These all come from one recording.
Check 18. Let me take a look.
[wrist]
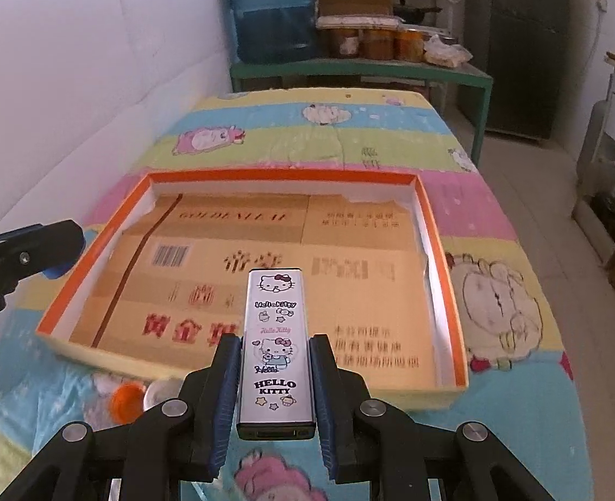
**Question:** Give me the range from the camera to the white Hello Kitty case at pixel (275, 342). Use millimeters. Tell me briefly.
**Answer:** About 121 mm.

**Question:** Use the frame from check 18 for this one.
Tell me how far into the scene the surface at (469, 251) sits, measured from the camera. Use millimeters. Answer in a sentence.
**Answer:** The depth is 291 mm.

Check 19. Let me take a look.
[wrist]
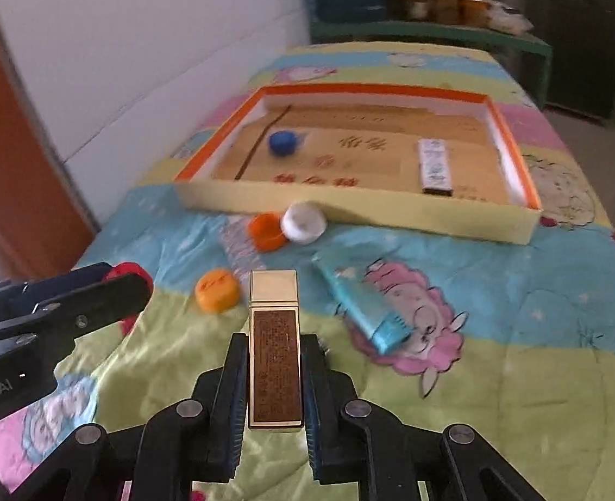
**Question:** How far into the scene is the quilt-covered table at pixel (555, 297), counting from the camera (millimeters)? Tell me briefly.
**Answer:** Somewhere near 186 mm.

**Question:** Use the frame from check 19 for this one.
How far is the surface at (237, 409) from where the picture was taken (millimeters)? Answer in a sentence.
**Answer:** I'd estimate 78 mm.

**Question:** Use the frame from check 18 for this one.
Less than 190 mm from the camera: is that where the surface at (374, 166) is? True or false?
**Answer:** false

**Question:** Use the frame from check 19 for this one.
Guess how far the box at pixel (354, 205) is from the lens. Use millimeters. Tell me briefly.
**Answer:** Roughly 243 mm from the viewpoint.

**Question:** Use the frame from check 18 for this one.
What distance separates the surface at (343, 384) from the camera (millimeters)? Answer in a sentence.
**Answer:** Its depth is about 93 mm.

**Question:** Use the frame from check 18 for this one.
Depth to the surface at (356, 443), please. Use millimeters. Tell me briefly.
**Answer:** 71 mm, roughly.

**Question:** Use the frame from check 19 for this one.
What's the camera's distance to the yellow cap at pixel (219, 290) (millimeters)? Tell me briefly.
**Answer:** Roughly 214 mm from the viewpoint.

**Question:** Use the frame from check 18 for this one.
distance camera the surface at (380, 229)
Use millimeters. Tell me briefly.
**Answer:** Looks like 308 mm.

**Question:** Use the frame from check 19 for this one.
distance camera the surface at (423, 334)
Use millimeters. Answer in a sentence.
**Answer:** It's roughly 186 mm from the lens.

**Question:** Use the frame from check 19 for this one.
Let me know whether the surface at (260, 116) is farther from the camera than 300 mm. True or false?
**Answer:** true

